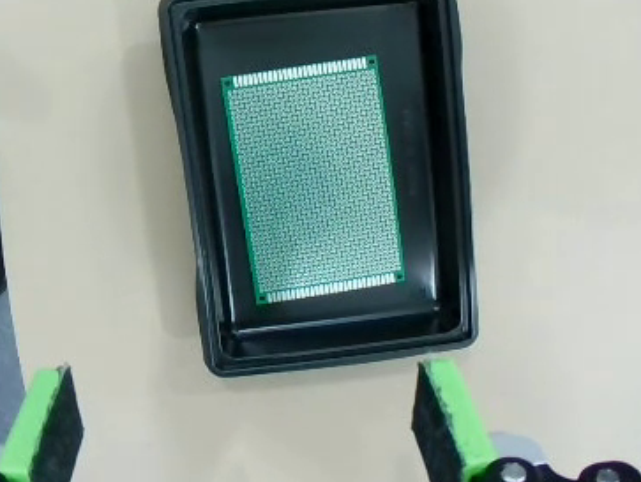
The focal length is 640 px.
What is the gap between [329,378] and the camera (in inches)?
13.87

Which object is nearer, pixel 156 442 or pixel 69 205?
pixel 69 205

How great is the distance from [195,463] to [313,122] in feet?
0.682

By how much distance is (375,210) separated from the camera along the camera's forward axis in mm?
329

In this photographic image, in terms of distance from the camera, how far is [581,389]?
37.3 centimetres

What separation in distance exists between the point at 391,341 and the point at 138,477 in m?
0.173

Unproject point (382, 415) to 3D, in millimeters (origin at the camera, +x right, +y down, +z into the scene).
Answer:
(37, 102, 361)

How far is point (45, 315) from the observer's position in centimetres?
32.8

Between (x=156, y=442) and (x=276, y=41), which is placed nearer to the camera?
(x=276, y=41)

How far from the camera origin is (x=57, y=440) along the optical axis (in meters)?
0.121

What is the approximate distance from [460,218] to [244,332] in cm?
12.6

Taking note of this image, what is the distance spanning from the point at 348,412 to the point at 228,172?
153 mm

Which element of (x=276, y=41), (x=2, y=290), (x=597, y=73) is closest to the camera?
(x=276, y=41)

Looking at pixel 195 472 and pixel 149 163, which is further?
pixel 195 472

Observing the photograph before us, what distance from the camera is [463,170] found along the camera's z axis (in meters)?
0.303

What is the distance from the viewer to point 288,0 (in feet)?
0.936

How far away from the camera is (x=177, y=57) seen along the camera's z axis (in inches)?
10.78

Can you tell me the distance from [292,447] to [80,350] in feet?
0.439

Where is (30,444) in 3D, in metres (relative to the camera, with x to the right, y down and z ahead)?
(-0.054, 0.040, 0.108)

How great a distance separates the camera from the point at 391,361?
0.329 meters

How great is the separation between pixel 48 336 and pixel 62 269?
4.1 cm

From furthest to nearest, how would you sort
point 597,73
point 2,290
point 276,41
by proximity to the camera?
point 2,290 > point 597,73 > point 276,41

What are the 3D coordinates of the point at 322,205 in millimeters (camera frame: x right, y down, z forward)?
(1, -18, 327)
